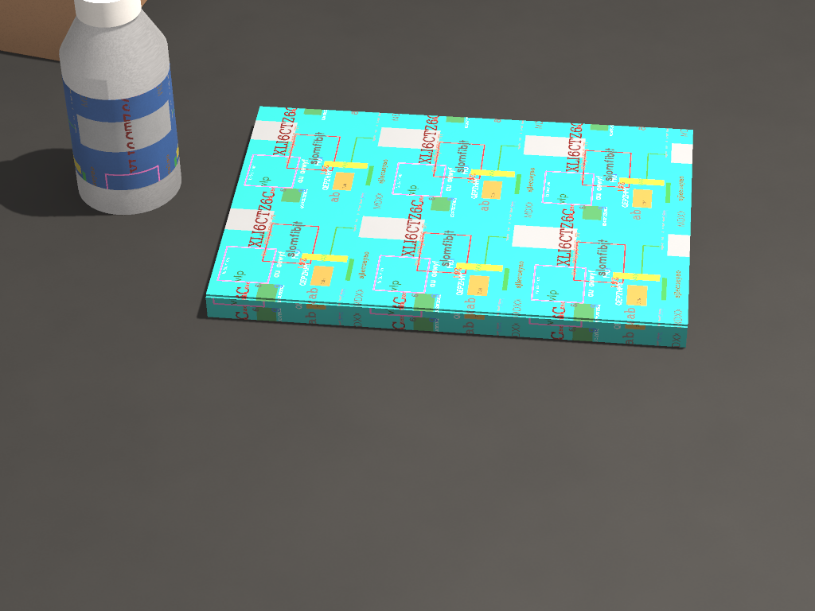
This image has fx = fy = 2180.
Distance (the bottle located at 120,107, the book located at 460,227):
16.7 centimetres
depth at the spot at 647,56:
114.4 centimetres
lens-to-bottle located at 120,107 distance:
100.8 centimetres
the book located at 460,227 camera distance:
101.7 centimetres
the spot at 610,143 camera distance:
106.5 centimetres
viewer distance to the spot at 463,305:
97.4 centimetres
